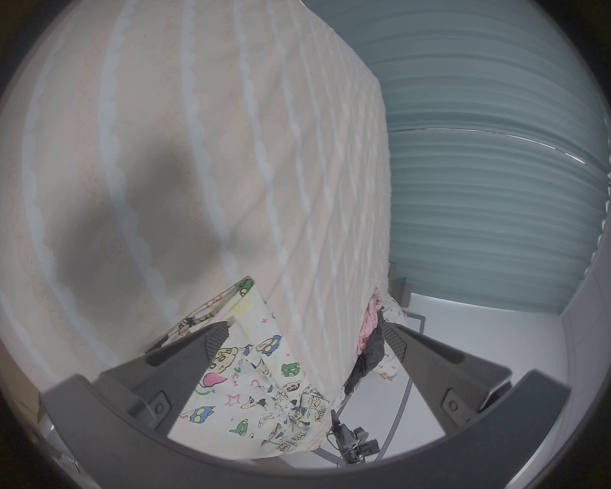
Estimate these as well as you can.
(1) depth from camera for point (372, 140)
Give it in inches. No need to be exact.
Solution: Estimated at 22 in.
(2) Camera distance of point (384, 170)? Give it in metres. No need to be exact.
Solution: Around 0.81 m.
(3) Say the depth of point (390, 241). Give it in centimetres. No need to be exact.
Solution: 150 cm.
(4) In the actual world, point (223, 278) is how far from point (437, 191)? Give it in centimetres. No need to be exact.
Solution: About 146 cm apart.
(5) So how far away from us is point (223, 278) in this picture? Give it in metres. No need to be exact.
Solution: Maybe 0.17 m.
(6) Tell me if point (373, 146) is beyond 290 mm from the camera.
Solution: yes
